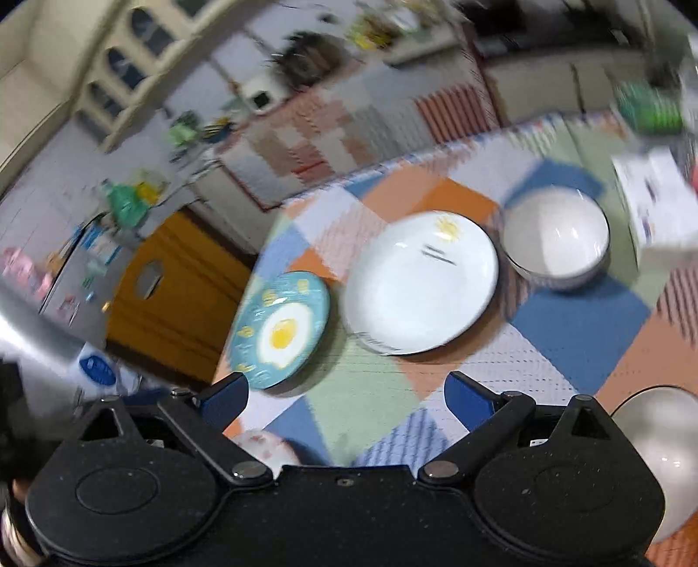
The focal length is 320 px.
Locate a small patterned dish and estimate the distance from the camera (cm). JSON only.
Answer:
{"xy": [264, 449], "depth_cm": 37.4}

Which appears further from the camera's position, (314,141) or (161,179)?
(161,179)

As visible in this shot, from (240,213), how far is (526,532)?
202.2 centimetres

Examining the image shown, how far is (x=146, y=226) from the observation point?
2114 mm

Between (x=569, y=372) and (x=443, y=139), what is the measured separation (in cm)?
118.2

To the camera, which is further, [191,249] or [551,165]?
[191,249]

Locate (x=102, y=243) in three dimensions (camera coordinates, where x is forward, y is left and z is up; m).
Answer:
(1.063, 0.999, 0.242)

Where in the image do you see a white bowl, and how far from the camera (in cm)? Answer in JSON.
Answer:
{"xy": [556, 238], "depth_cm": 30.0}

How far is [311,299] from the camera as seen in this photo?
18.88 inches

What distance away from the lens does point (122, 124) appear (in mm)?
1531

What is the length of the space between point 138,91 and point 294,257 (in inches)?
68.10

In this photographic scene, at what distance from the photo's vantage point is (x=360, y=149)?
1.312 meters

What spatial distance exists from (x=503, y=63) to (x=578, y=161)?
829 mm

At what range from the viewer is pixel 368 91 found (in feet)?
3.474

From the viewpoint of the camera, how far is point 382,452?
1.030 ft

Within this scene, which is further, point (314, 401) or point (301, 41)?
point (301, 41)

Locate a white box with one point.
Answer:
[654, 205]

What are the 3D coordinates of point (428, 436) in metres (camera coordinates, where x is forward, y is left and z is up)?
(0.295, -0.081, -0.131)

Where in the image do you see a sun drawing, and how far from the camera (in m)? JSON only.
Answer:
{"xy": [448, 230], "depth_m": 0.385}

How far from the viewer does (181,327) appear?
2.245 ft

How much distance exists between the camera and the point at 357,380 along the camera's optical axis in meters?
0.383
